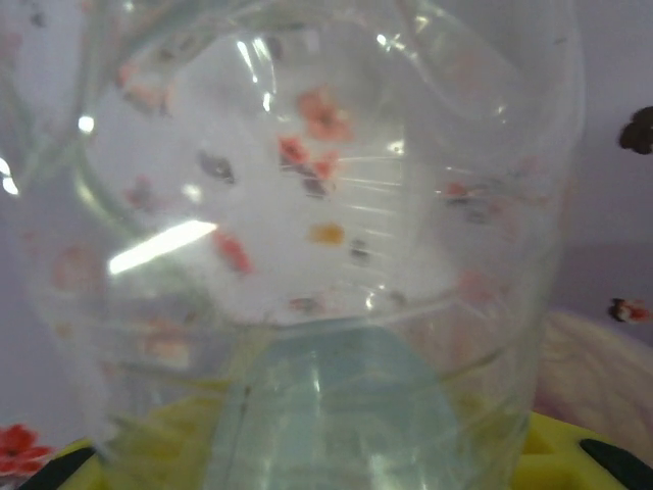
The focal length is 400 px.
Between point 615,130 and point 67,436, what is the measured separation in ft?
2.877

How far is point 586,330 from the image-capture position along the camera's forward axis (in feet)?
0.840

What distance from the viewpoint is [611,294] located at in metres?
0.433

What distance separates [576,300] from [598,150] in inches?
7.93

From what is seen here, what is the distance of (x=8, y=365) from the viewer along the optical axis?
0.620m

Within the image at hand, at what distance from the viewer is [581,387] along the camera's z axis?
0.932 ft

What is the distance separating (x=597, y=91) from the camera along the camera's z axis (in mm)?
302

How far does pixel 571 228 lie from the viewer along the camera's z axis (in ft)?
1.297

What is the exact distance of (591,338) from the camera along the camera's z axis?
0.255 m

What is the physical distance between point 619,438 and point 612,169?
0.214 meters

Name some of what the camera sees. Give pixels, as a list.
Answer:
- held bottle [327, 235]

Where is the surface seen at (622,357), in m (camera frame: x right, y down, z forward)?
(0.179, 0.068, 0.240)

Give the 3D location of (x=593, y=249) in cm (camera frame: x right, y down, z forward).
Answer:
(27.0, 0.4, 40.2)

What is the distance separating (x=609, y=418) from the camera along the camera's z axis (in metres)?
0.274
